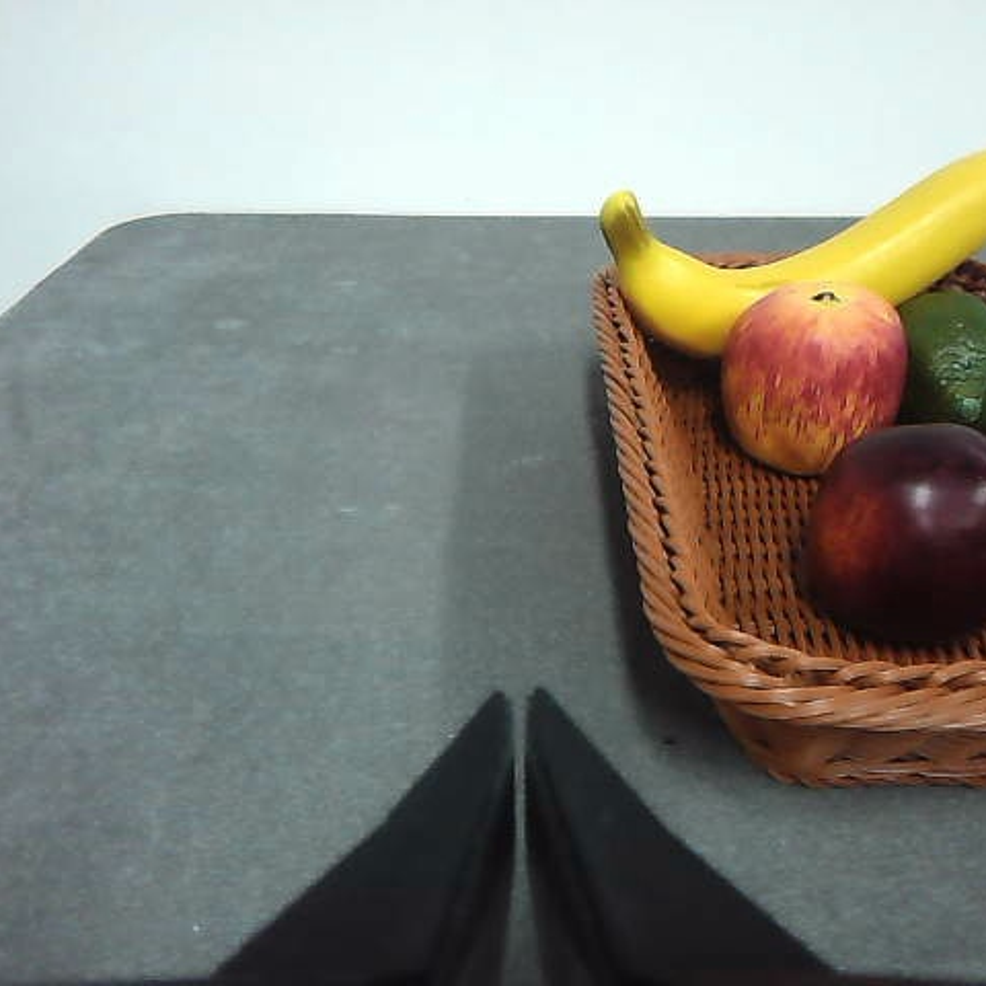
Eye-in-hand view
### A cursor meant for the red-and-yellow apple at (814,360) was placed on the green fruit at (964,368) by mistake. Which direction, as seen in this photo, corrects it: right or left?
left

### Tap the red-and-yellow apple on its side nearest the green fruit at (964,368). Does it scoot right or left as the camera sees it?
left

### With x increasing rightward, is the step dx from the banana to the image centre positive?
no

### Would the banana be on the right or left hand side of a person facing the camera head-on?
left

